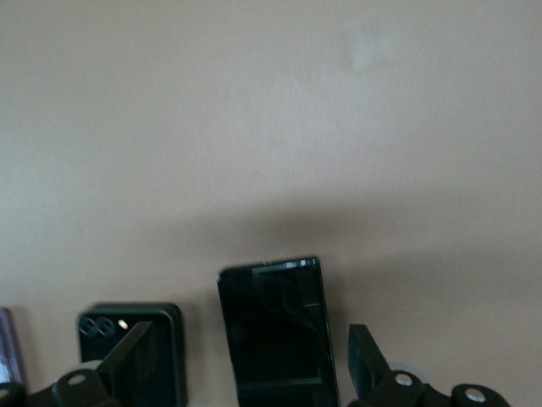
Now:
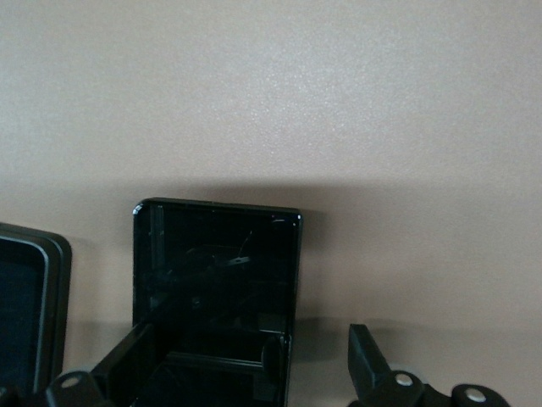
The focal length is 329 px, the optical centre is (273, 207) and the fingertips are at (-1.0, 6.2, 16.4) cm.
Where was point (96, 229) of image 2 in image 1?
[193, 293]
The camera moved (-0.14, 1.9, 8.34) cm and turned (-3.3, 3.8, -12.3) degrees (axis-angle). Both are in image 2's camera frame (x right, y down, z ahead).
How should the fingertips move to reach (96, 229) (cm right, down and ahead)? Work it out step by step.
Same point in image 1: (193, 293)
Lens distortion: small
Corrected for the turn = (193, 293) rotated by (3.3, -3.8, 12.3) degrees = (156, 253)
Disparity in x = 156 - 96 = 60 px
Pixels from centre = 156 - 273 = -117 px
Depth = (focal length * move right - pixels from centre * move ahead) / disparity = (329 * (-0.14) - (-117) * 8.34) / 60 = (-46.06 - (-975.78)) / 60 = 929.72 / 60 = 15.5 cm
Right of the camera = (x - centre x) * depth / focal length = (96 - 273) * 15.5 / 329 = -8.3 cm
Down from the camera = (y - centre y) * depth / focal length = (229 - 207) * 15.5 / 329 = 1.0 cm
Offset = (right, down, depth) - fingertips = (-8.3, 1.0, 15.5) - (-1.0, 6.2, 16.4) = (-7.3, -5.2, -0.9) cm
Between the fingers? no
